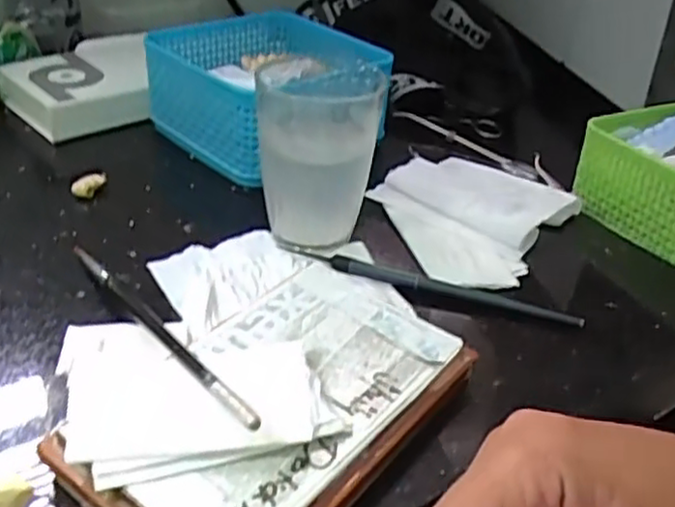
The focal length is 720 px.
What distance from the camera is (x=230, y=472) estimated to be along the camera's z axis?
24.5cm

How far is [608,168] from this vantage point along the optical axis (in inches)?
18.32

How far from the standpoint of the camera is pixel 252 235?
400mm

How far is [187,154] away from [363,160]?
0.170 m

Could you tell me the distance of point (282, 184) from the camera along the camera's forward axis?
373mm

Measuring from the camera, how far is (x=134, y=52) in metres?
0.540

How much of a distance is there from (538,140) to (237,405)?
489 mm

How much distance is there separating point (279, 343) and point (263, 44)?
13.22 inches

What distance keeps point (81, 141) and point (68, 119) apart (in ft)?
0.055

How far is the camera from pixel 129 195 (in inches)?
17.28

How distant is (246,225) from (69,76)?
20.7cm

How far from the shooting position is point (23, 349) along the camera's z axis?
1.038 feet

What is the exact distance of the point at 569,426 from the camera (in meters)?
0.202

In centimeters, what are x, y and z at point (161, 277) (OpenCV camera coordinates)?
(-8.9, 1.2, 36.4)

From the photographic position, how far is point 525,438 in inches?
7.70

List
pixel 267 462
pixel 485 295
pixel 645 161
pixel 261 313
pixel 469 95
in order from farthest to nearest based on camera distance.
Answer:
pixel 469 95, pixel 645 161, pixel 485 295, pixel 261 313, pixel 267 462

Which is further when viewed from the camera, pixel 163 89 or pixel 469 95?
pixel 469 95

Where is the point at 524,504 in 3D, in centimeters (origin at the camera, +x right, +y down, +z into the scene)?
(4.9, 6.6, 18.7)

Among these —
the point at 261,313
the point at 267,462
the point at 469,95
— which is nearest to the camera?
the point at 267,462

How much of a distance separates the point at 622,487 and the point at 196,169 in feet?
1.140

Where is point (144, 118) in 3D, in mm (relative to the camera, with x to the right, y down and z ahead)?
(-137, -96, 509)

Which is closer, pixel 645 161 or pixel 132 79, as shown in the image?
pixel 645 161

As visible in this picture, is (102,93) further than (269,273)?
Yes
